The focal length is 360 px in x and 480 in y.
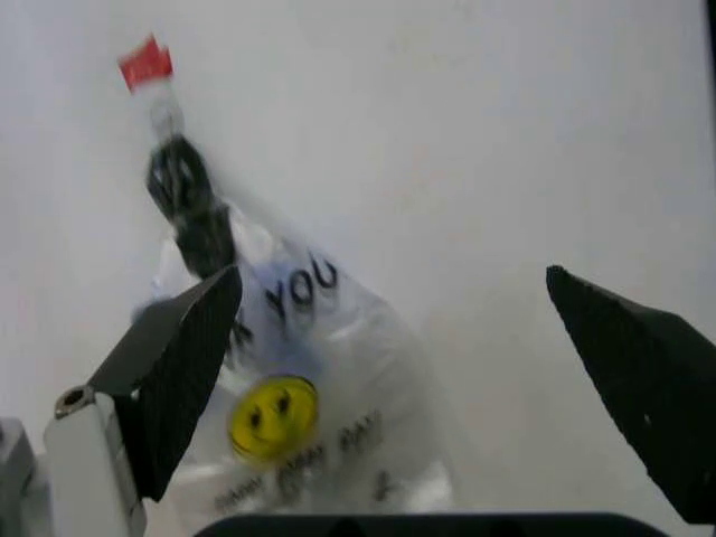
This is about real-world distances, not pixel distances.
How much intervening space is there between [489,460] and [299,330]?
10.21 inches

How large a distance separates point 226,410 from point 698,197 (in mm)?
504

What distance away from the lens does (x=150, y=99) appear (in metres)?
0.394

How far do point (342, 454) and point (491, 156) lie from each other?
11.44 inches

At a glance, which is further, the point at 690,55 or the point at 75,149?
the point at 75,149

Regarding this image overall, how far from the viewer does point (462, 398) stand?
0.423 meters

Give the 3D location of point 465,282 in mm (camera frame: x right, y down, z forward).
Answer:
(121, 9, 391)

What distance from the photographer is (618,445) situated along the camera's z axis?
1.349ft

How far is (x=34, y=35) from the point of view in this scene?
0.396 meters

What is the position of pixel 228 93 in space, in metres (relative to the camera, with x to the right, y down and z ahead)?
(-0.131, -0.140, 0.380)

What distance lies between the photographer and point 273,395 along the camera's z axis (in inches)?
15.58

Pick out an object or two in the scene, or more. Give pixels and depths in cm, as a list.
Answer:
- bag [301,391]: 39.5 cm

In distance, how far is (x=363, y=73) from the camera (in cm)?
35.6

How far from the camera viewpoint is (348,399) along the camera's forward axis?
0.402m

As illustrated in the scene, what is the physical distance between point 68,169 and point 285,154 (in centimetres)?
27.0

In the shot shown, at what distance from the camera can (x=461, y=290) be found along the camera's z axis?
393 mm
